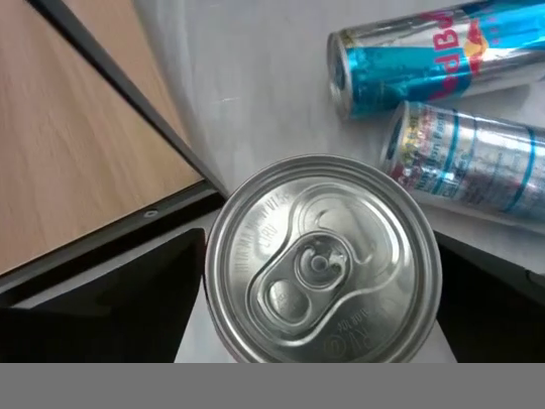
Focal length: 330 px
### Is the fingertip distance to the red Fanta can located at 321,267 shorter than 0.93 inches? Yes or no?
no

